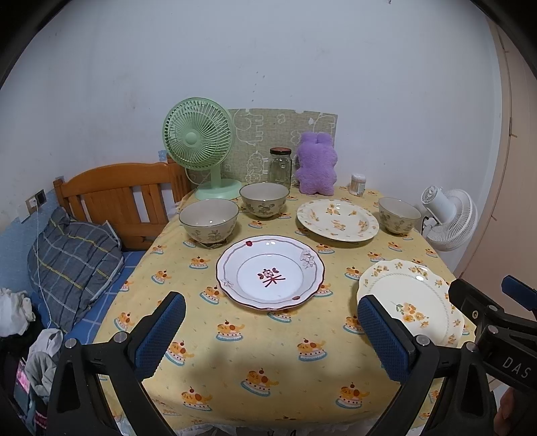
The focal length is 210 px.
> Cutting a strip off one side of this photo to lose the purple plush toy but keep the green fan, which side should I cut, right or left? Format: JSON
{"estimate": "right"}
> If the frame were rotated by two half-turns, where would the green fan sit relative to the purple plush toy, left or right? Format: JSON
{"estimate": "left"}
